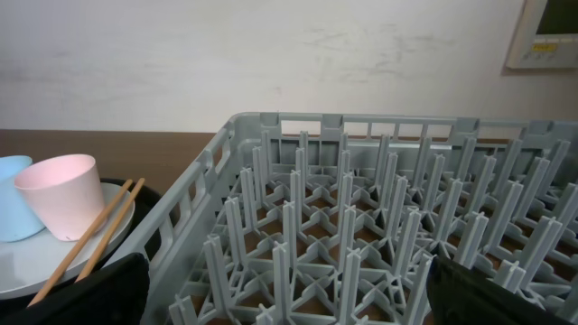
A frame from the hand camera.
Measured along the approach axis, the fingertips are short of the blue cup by 0.20 m.
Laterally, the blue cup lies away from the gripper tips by 0.31 m to the left.
